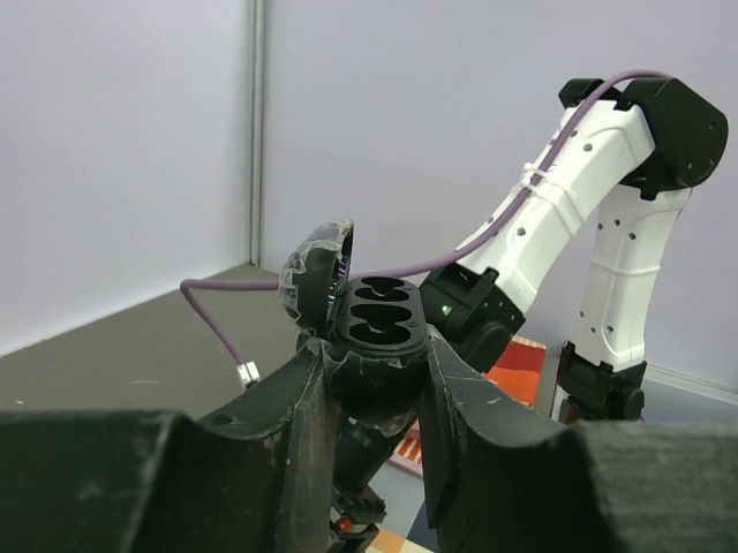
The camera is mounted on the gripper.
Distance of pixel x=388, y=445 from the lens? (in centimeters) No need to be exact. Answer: 34 centimeters
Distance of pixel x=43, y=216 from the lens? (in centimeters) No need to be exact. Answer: 66 centimeters
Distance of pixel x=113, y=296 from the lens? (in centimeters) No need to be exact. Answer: 79 centimeters
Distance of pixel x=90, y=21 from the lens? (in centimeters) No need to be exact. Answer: 65 centimeters
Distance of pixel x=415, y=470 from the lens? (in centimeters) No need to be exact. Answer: 50 centimeters
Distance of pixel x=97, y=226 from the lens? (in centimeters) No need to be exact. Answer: 74 centimeters
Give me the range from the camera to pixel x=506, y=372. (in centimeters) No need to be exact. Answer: 72 centimeters
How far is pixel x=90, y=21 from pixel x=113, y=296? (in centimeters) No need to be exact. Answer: 44 centimeters
